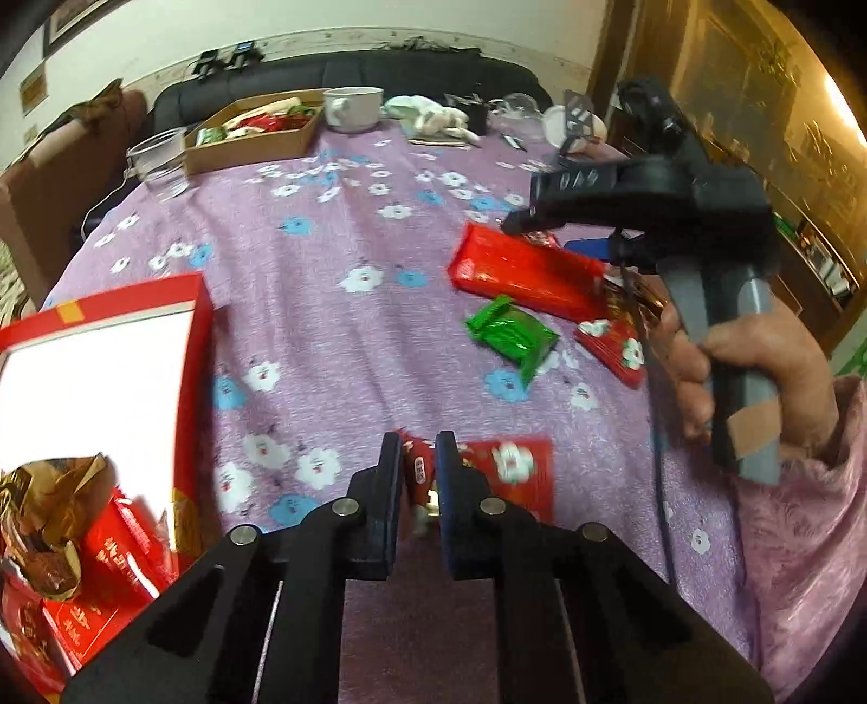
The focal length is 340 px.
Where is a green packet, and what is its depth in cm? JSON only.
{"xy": [512, 333], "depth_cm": 17.9}
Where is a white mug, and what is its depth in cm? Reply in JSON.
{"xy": [353, 109], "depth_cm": 36.2}
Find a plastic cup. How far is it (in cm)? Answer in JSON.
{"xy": [160, 163], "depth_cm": 24.1}
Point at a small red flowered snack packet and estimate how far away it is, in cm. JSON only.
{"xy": [510, 471], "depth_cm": 13.1}
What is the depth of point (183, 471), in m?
0.104
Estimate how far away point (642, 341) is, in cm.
17.9
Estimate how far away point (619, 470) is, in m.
0.144
